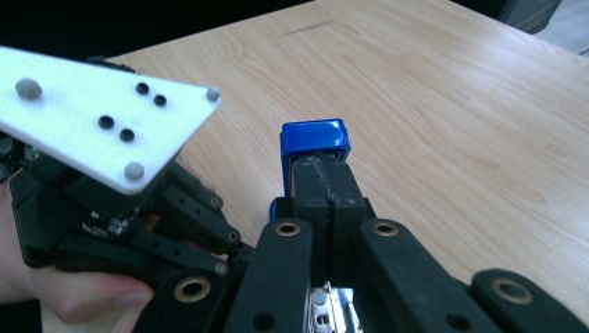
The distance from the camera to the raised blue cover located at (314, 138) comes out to 12 centimetres.
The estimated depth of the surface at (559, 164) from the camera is 26 centimetres.
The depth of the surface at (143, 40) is 65 centimetres.
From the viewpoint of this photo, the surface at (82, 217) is 12 centimetres away.
